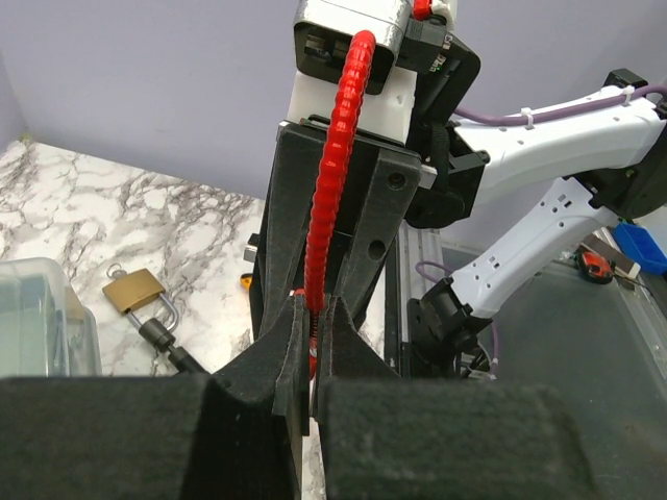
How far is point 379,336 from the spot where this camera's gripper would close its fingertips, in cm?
51.6

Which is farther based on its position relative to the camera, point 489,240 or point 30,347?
point 489,240

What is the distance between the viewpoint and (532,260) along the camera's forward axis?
477 millimetres

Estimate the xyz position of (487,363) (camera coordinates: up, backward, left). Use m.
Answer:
(-0.173, -0.652, -0.241)

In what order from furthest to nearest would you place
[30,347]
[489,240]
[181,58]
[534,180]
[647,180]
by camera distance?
[489,240]
[181,58]
[647,180]
[534,180]
[30,347]

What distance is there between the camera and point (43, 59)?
26.71 inches

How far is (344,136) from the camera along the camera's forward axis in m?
0.099

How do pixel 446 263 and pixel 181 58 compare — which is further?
pixel 446 263

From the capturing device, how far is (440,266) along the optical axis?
779mm

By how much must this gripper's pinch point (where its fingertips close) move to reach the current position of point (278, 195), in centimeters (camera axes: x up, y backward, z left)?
(4.6, -3.7, 2.0)

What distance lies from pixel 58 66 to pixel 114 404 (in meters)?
0.860

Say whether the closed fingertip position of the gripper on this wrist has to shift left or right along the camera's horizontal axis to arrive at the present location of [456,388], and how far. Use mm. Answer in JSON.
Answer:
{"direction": "right", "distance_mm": 17}

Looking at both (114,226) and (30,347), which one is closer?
(30,347)

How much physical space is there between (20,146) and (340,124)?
0.875 m

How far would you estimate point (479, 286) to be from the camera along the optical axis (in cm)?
51.4

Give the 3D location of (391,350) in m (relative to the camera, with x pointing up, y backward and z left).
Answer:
(-0.149, -0.636, -0.084)

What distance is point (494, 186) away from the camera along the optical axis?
33.0cm

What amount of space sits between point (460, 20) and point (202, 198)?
518mm

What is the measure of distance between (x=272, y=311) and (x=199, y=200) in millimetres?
627

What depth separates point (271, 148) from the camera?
75.8cm

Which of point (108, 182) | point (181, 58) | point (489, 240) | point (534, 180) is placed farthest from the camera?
point (489, 240)

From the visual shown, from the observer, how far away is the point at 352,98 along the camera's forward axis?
0.328ft

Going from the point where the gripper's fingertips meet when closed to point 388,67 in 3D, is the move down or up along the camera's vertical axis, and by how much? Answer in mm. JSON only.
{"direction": "up", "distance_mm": 94}

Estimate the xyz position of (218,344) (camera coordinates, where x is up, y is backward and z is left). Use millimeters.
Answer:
(-124, -569, 165)

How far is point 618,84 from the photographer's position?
37.0 centimetres

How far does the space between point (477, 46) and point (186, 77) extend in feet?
1.538

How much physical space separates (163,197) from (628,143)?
68.8cm
